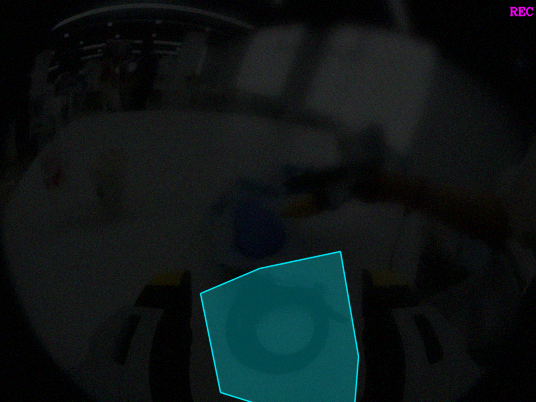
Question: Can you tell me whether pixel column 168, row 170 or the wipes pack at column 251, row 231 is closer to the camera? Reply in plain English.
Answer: Of pixel column 168, row 170 and the wipes pack at column 251, row 231, the lower depth value goes to the wipes pack at column 251, row 231.

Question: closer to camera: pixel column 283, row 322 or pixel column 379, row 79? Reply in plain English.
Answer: Of pixel column 379, row 79 and pixel column 283, row 322, the one nearer the lens is pixel column 283, row 322.

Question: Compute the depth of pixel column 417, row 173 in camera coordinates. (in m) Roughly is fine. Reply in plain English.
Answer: The depth of pixel column 417, row 173 is 1.62 meters.

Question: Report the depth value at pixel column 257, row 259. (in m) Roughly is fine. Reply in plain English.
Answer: The distance between the lens and pixel column 257, row 259 is 0.19 meters.

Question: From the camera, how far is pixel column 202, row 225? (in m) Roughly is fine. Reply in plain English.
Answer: The distance between the lens and pixel column 202, row 225 is 0.23 meters.

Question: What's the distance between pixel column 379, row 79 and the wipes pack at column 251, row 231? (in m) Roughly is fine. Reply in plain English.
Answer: The Euclidean distance from pixel column 379, row 79 to the wipes pack at column 251, row 231 measures 2.58 meters.

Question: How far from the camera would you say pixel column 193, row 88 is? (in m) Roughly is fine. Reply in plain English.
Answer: In camera coordinates, pixel column 193, row 88 has a depth of 2.44 meters.

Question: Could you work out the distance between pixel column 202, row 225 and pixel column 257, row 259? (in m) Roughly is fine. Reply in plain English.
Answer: Between pixel column 202, row 225 and pixel column 257, row 259, the distance is 0.10 meters.

